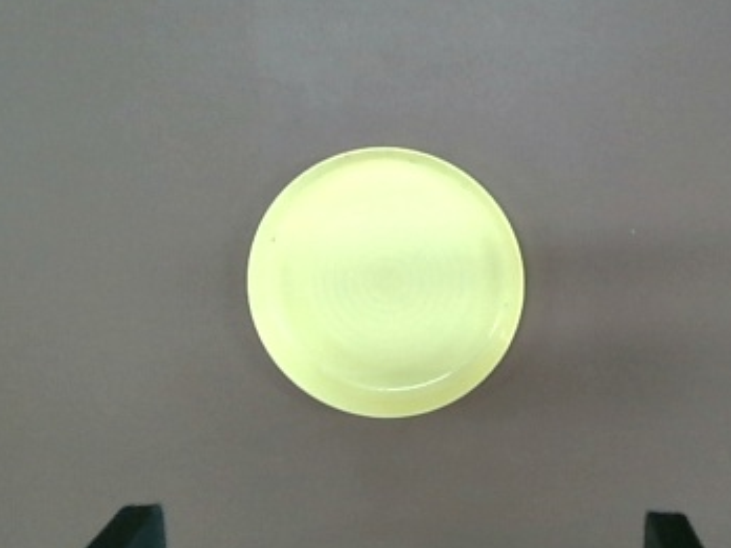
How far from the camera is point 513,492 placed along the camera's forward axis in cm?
58.6

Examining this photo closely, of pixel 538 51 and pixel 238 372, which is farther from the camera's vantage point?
pixel 238 372

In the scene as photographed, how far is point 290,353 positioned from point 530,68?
0.254 m

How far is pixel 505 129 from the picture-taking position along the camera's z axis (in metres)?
0.538

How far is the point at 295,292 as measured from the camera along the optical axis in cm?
57.2

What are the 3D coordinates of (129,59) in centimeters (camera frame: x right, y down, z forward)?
(-15.7, -14.4, 55.9)

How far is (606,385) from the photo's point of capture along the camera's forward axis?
0.562 m

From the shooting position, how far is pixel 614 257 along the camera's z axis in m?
0.545

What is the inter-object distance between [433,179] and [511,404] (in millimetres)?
169

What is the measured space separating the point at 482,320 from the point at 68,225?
292 millimetres

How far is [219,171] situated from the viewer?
0.566 metres

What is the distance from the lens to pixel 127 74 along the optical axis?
0.561m

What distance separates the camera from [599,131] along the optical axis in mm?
530

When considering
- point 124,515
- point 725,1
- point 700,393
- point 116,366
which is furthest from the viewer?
point 116,366

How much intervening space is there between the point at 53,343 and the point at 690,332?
44.7 cm

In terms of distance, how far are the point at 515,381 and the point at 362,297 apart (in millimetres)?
123

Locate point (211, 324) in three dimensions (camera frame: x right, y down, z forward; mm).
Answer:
(-106, 34, 588)

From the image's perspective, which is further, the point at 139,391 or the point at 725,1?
the point at 139,391

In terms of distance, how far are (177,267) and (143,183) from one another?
0.062 m

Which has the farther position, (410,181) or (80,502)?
(80,502)

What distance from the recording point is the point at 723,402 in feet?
1.818

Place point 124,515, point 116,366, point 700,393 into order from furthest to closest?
point 116,366
point 700,393
point 124,515

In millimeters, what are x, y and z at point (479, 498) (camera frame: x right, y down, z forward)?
(83, 162, 590)
